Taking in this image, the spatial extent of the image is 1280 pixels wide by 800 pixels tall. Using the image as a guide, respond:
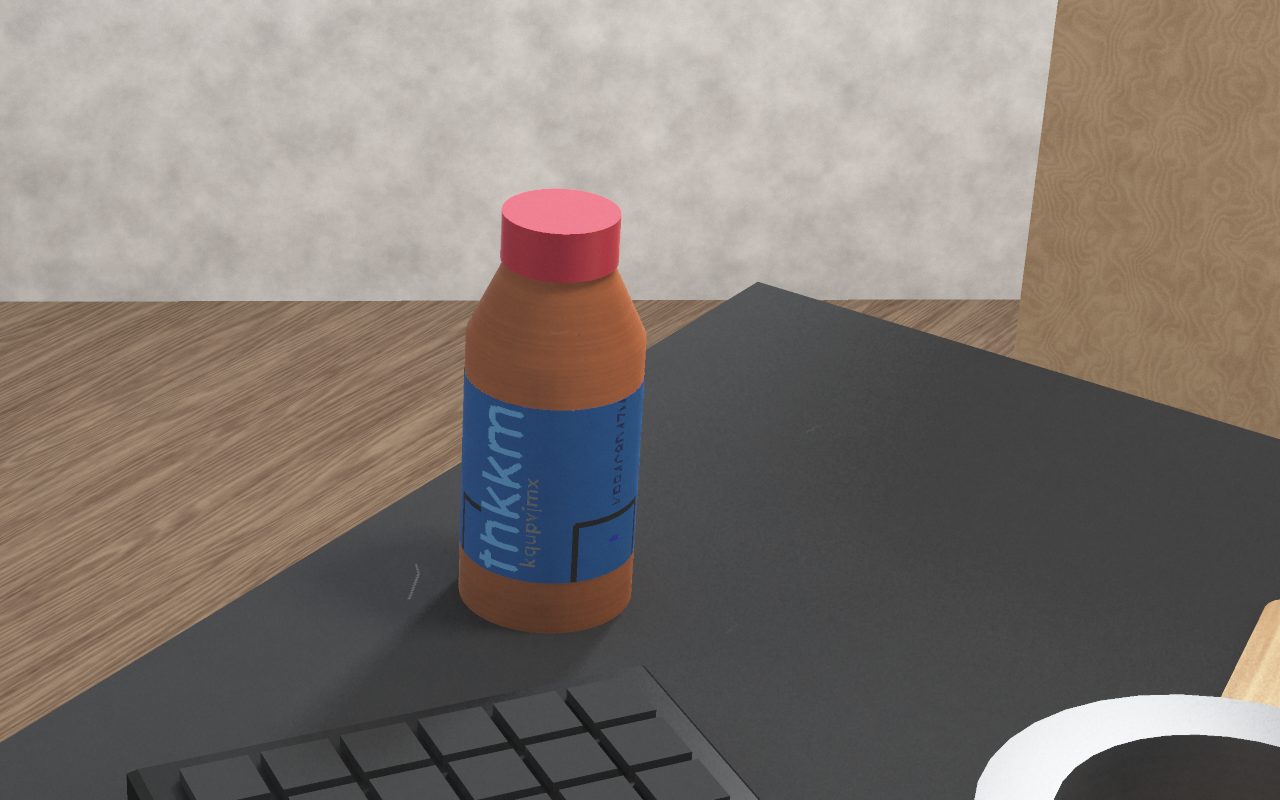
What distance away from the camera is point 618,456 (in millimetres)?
690

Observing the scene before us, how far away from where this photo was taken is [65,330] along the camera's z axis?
9.596ft

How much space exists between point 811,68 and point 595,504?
233.1cm

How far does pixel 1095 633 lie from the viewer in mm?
719

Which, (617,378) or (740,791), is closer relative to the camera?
(740,791)

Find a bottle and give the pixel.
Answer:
(552, 421)

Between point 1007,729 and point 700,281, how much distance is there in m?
2.413

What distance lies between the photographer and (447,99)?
2.943 meters

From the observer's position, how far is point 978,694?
689 millimetres

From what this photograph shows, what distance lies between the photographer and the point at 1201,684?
2.293 ft

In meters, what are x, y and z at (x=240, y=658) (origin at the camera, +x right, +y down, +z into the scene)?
(-0.101, 0.065, 0.685)

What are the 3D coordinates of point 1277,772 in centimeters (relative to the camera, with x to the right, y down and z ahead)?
(13.7, 8.0, 58.4)

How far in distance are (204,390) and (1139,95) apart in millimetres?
1839

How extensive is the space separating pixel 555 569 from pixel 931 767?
11.0cm

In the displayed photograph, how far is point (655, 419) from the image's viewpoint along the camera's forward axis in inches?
32.26

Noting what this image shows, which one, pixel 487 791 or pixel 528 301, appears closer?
pixel 487 791

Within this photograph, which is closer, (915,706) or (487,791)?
(487,791)

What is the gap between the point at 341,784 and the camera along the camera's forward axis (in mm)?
607
